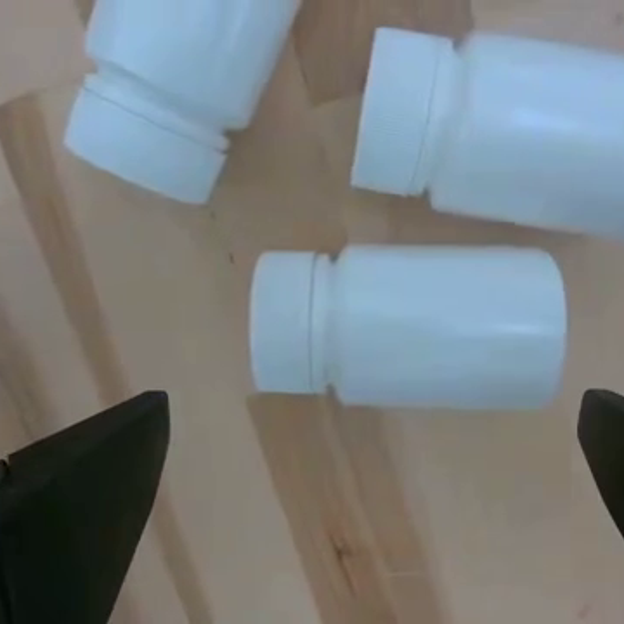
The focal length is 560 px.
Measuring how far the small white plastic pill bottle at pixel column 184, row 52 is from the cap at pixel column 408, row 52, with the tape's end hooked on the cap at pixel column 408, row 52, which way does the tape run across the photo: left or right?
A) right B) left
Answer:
B
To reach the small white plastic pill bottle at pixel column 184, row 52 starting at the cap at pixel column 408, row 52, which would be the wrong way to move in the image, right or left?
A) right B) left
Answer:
A
